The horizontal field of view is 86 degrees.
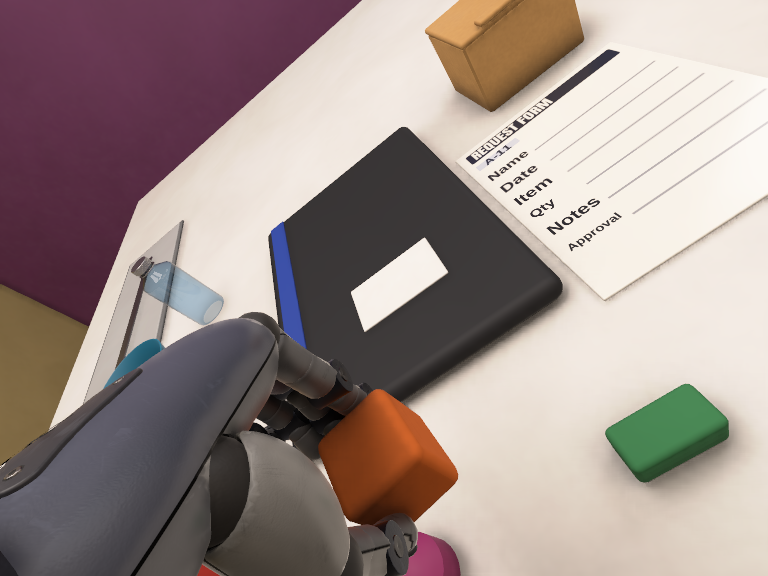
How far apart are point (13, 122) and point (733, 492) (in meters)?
2.605

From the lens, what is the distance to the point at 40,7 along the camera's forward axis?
164.5 centimetres

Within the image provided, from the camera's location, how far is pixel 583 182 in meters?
0.384

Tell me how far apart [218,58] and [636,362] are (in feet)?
7.180

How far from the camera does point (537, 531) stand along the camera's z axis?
254mm

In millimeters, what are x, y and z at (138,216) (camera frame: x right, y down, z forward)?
(-806, -235, 1351)

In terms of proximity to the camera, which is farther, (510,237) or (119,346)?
(119,346)

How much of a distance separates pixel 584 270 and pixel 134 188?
2.394 metres

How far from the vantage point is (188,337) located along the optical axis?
118mm

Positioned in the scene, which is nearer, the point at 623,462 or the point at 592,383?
the point at 623,462

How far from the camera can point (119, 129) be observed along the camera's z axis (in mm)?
1974

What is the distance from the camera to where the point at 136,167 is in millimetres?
2096

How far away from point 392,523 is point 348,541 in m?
0.041

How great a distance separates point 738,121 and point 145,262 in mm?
675

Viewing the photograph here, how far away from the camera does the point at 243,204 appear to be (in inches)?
34.07

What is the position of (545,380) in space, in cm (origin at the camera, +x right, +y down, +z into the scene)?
(11.9, 6.8, 30.4)

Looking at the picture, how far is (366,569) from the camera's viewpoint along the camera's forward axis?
123 mm

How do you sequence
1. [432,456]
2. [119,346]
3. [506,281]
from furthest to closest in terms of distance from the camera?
[119,346]
[506,281]
[432,456]

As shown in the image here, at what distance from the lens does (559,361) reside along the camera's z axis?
1.003ft

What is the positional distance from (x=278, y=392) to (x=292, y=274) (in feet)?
1.227

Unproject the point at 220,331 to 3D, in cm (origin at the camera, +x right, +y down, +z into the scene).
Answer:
(-4.7, 1.3, 11.8)

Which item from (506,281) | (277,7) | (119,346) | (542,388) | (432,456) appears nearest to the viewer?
(432,456)

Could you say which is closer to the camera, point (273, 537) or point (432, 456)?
point (273, 537)
